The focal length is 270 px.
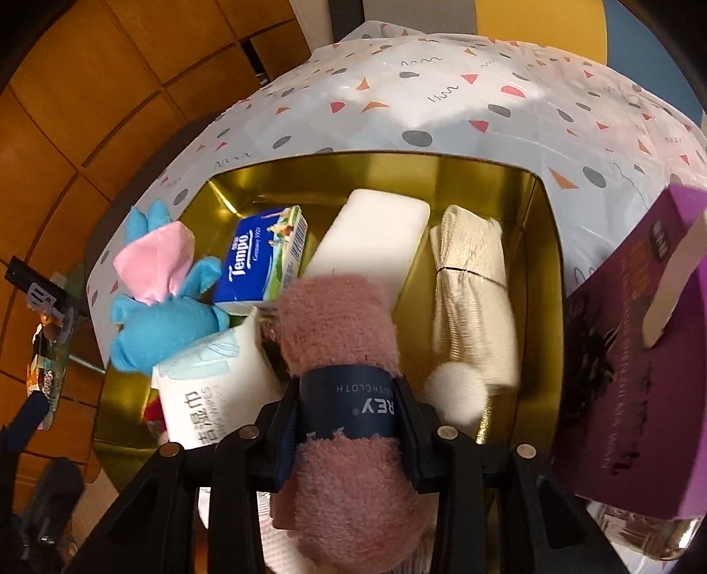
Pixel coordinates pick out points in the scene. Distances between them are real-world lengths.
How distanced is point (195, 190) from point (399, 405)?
393mm

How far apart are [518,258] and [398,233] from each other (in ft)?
0.27

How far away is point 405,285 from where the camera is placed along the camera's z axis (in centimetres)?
16.0

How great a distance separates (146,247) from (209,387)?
12.8 centimetres

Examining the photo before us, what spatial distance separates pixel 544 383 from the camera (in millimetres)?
92

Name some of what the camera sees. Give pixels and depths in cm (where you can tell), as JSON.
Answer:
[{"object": "white sponge", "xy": [371, 238], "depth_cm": 16.3}, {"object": "gold tray", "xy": [541, 247], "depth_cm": 11.9}, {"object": "purple box", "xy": [632, 379]}, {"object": "blue plush", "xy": [154, 318], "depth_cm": 14.5}, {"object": "wipes pack", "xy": [212, 389], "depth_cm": 11.8}, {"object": "rolled pink cloth", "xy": [340, 335], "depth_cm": 10.5}]

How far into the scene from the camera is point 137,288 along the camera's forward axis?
0.16m

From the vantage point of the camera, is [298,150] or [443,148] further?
[298,150]

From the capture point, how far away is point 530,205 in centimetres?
13.2

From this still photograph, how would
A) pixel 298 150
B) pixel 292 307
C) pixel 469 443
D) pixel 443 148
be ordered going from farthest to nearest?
pixel 298 150 → pixel 443 148 → pixel 292 307 → pixel 469 443

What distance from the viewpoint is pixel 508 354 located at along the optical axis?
0.11 metres

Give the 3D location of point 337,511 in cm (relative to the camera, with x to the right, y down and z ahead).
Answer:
(-0.3, 6.5, 6.9)

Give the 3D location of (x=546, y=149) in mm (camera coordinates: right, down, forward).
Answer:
(215, -171, 195)

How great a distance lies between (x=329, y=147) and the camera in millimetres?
250

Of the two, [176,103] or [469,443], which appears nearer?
[469,443]

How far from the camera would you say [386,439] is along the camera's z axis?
85 millimetres

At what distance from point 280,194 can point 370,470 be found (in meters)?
0.23

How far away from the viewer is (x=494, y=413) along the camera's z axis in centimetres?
12.0
